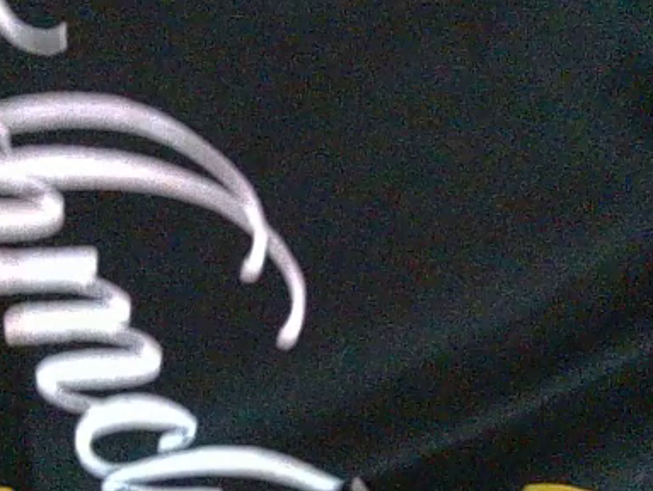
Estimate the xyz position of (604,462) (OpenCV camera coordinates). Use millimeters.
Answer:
(69, 55, 173)

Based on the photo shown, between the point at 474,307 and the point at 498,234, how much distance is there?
1.7 centimetres

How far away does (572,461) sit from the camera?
0.167 metres

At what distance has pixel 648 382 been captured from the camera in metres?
0.177

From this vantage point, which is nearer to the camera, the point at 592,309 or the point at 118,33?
the point at 118,33

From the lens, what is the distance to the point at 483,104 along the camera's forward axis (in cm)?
15.5

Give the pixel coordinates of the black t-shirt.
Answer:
(531, 120)

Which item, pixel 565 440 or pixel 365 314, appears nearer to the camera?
pixel 365 314

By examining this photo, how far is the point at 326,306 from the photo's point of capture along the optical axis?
140 mm

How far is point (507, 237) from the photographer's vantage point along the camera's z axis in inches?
6.10

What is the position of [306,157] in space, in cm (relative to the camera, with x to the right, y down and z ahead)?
(-0.4, -1.8, 13.9)

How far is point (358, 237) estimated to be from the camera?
0.469 ft

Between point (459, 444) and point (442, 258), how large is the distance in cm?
4.3

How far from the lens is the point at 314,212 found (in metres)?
0.140

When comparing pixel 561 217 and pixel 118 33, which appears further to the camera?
pixel 561 217

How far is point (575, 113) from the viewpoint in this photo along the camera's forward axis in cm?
16.5

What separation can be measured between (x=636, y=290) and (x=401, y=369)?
0.222 feet
